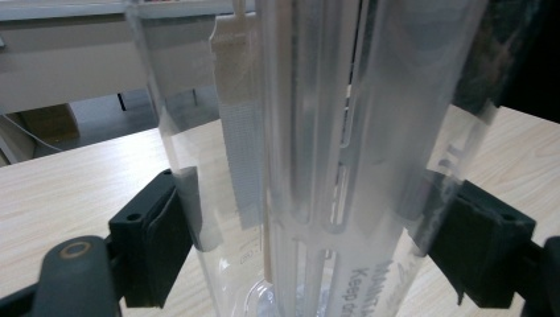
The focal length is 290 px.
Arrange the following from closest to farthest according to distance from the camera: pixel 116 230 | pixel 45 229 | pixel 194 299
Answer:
pixel 116 230, pixel 194 299, pixel 45 229

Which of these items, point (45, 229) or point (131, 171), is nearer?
point (45, 229)

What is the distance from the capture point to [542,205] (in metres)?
0.29

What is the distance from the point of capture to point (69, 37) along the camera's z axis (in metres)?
1.22

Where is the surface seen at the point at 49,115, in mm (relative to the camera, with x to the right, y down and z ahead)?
(-1244, -233, 1533)

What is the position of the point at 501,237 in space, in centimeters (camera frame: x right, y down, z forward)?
(5.0, 1.8, 6.4)

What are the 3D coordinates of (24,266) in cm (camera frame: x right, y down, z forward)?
(-21.5, 9.0, 24.0)

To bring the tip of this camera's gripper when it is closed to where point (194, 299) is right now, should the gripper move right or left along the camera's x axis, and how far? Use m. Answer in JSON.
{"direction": "left", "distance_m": 0.074}

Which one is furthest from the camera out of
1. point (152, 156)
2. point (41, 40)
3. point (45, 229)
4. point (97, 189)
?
point (41, 40)

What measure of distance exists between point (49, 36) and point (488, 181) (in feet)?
5.17

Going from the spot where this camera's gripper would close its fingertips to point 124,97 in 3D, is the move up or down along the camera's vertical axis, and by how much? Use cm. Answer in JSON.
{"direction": "up", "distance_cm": 47.4}

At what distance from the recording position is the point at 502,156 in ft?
1.20

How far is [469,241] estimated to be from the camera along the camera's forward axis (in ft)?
0.24

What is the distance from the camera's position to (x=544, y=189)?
0.31 meters

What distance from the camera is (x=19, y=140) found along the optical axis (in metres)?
1.35

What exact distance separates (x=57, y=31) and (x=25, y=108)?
38.7 cm

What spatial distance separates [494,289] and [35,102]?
1.71m

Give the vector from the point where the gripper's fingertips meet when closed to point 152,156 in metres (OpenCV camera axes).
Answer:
(-0.177, -0.010, 0.263)

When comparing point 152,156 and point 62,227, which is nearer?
point 62,227

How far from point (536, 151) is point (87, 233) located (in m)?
0.54

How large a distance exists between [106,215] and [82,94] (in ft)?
4.50

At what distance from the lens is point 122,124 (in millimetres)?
1804

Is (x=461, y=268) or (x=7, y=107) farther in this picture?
(x=7, y=107)

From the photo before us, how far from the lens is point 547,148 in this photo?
38.0 cm

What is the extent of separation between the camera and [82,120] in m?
1.84

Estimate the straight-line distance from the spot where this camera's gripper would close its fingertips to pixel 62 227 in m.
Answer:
0.28

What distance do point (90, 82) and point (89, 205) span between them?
1.33 meters
